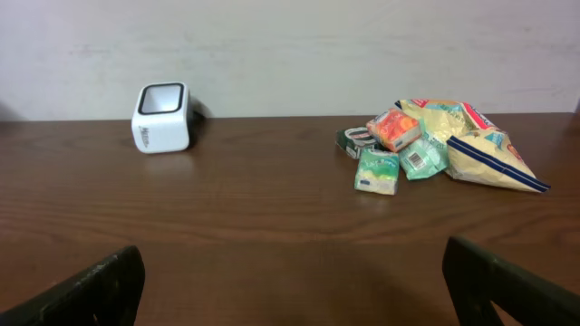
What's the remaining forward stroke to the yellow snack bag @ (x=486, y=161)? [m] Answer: 0.271 meters or so.
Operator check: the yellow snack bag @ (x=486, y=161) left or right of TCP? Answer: Right for the yellow snack bag @ (x=486, y=161).
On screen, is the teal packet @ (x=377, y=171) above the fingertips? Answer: Yes.
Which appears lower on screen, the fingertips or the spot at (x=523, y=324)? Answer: In the picture, the spot at (x=523, y=324) appears lower than the fingertips.
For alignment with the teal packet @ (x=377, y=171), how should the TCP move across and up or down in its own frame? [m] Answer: The in-plane displacement from the gripper axis to the teal packet @ (x=377, y=171) amounts to 0.115 meters to the right and 0.100 meters down.
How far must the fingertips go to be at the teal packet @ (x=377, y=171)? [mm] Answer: About 312 millimeters.
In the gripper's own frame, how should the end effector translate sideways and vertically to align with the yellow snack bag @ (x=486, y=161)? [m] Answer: Shift 0.253 meters to the right and 0.084 meters down.
